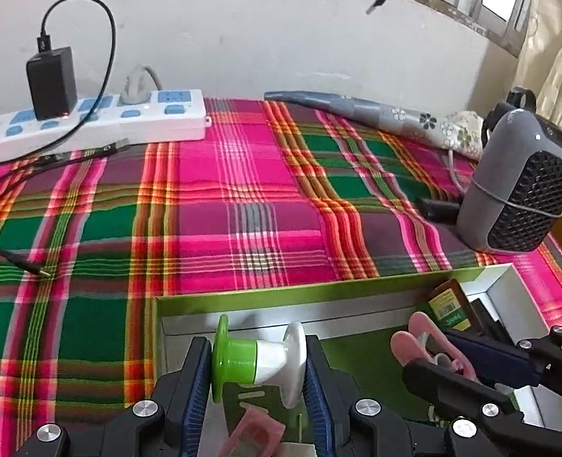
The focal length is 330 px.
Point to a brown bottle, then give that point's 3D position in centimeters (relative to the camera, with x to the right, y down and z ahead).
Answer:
(452, 307), at (9.7, 4.1, 16.1)

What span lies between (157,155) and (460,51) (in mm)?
637

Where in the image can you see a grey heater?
[518, 187]

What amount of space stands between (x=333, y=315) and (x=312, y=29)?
1.503ft

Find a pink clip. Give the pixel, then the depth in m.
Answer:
(407, 344), 0.135 m

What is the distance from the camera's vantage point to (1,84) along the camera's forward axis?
0.32 meters

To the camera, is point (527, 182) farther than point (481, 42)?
No

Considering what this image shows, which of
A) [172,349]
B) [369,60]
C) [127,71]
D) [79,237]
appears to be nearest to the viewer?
[172,349]

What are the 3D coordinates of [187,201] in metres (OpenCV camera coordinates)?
(-0.066, -0.020, 0.227)

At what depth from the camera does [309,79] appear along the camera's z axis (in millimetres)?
510

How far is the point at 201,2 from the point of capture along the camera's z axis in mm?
372

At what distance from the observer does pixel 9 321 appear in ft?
0.43

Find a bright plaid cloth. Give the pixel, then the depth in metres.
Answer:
(199, 198), 0.233 metres

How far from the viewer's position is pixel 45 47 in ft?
0.70

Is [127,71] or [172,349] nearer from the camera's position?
[172,349]

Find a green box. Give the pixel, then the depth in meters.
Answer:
(306, 296), 0.153 meters

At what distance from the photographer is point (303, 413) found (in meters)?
0.14

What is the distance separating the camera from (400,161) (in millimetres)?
347

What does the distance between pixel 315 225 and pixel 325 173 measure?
0.08 metres

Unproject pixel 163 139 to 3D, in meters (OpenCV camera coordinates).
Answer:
(-0.106, -0.084, 0.281)

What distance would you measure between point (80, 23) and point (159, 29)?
11.6 cm

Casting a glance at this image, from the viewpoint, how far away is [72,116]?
0.834ft

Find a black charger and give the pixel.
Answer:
[51,84]
